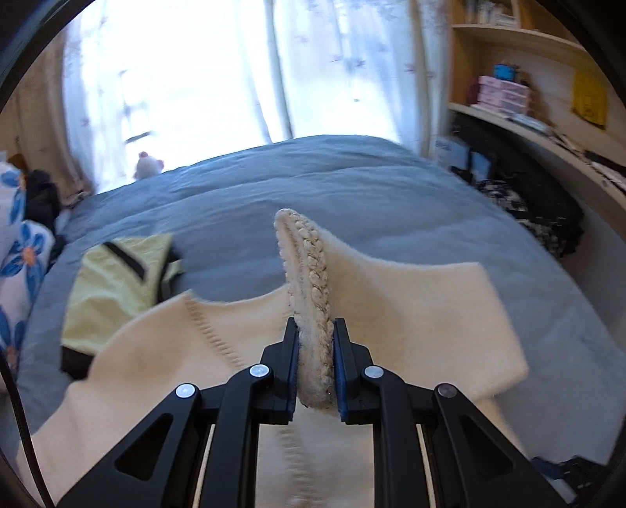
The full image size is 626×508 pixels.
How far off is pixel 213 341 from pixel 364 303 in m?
0.249

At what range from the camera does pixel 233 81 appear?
0.768 meters

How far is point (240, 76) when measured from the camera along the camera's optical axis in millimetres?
753

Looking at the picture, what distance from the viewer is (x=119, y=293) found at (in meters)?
0.337

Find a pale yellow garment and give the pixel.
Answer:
[117,285]

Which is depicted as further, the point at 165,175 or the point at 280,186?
the point at 165,175

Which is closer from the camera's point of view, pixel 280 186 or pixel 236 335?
pixel 236 335

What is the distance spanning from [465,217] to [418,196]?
14.1 centimetres

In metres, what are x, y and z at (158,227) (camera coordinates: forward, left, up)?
(0.541, 0.407, 0.099)

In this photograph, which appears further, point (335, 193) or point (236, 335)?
point (335, 193)

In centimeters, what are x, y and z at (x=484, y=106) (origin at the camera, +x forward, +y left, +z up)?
(69.5, -78.8, 71.9)

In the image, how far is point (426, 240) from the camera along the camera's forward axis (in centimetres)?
46.8

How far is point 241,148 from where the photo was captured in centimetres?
101.2

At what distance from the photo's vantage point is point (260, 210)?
548 mm

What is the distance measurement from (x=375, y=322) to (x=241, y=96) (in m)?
1.075

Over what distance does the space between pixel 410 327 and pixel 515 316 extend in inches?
13.08

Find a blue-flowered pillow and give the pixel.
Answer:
[19, 254]

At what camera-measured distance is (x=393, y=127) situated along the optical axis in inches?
39.78

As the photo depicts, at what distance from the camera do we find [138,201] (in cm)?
67.7
